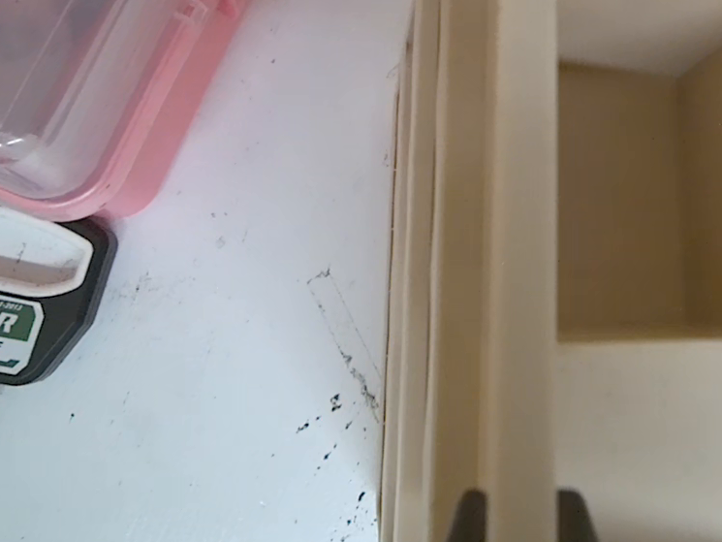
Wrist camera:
1. how far the surface at (x=151, y=178) from the surface at (x=208, y=177)
1.2 inches.
2. Please estimate how far the surface at (x=346, y=282) lies from the surface at (x=168, y=310).
3.4 inches.
3. Does the surface at (x=220, y=293) fall at a range of less than 10 inches from the camera? Return a boolean.
False
